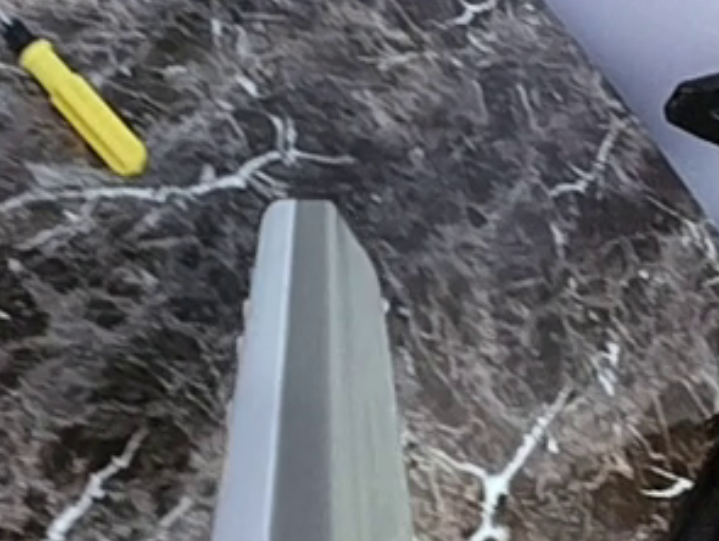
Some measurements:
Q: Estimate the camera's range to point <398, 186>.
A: 50.9 centimetres or so.
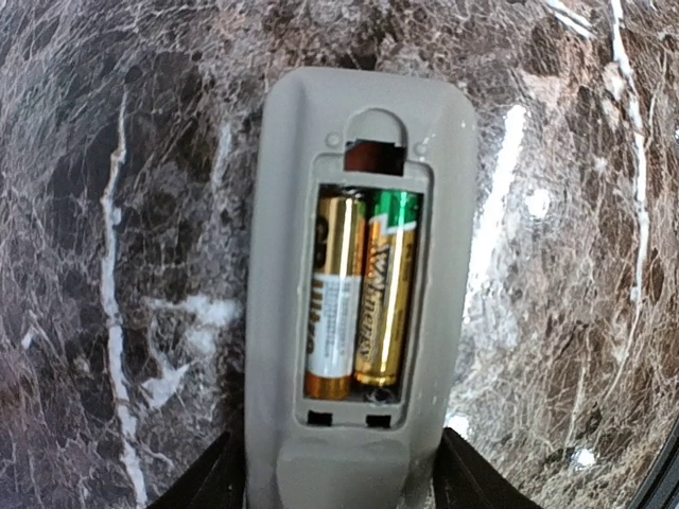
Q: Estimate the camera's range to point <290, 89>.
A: 7.1 centimetres or so.
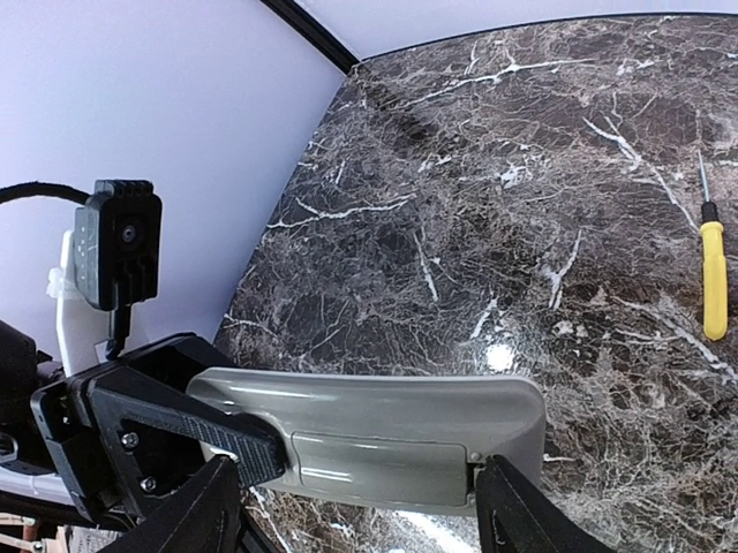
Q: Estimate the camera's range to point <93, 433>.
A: 13.0 centimetres or so.
